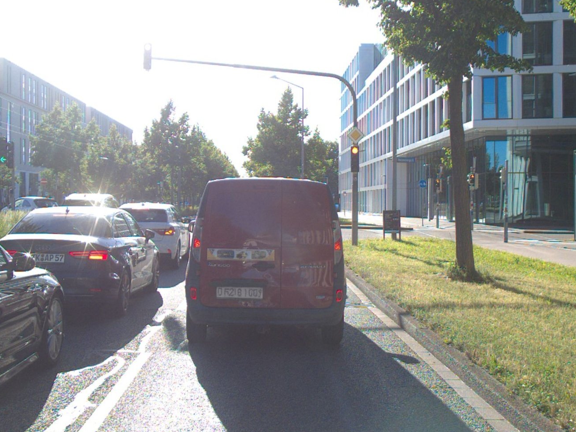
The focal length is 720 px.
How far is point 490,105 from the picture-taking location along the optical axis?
49663mm

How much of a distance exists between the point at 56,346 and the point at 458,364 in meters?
3.75

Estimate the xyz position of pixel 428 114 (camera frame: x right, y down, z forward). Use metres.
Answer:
(12.30, -8.46, 62.67)

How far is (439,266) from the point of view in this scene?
53.4 ft

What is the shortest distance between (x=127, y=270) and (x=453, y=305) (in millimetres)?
4452

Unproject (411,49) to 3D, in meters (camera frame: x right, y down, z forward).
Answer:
(2.46, -3.16, 14.19)

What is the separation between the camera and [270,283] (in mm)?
7485

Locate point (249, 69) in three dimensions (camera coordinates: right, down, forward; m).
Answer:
(-1.28, -4.59, 23.42)

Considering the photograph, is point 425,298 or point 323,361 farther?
point 425,298

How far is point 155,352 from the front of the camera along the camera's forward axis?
738cm

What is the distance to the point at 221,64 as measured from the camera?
23384mm

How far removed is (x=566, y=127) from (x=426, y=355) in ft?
148

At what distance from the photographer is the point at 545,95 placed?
48.9m

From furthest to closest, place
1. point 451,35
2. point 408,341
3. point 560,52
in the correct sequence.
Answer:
1. point 560,52
2. point 451,35
3. point 408,341

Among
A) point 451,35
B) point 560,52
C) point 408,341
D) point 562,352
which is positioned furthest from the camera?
point 560,52

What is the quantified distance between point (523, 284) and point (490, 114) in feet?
128

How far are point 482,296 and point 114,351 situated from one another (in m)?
5.91

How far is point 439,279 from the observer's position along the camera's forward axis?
13.0m

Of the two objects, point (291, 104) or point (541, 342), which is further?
point (291, 104)

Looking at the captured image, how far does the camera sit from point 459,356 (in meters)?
6.94

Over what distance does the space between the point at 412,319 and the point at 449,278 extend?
15.1ft

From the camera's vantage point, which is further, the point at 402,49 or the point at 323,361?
the point at 402,49

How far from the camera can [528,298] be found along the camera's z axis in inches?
430
